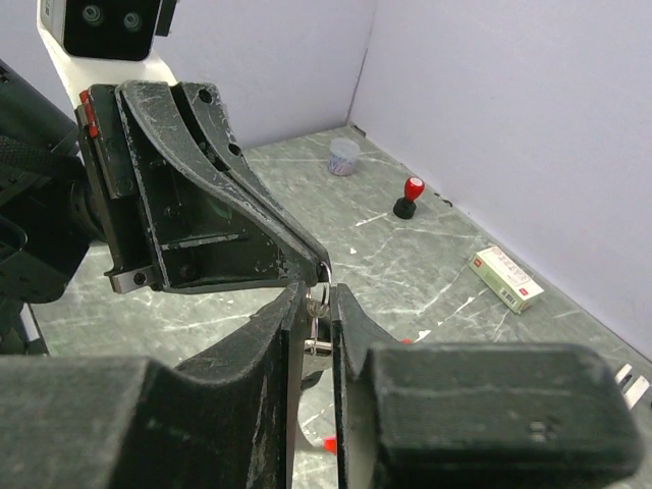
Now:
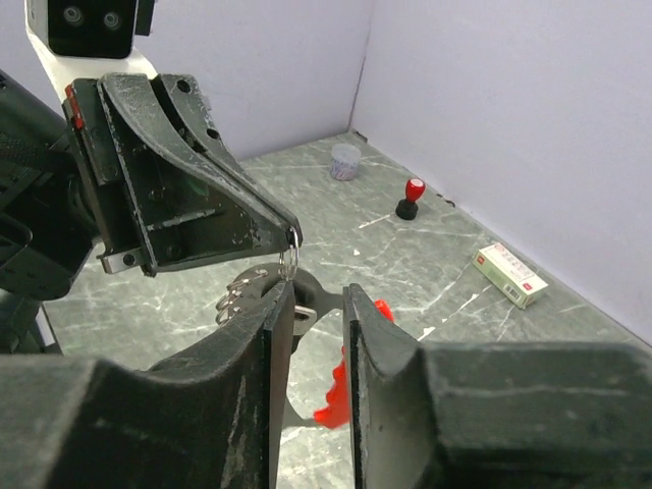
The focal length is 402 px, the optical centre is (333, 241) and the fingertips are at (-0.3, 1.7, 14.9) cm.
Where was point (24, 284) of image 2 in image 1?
[16, 287]
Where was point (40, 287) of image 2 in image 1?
[32, 291]
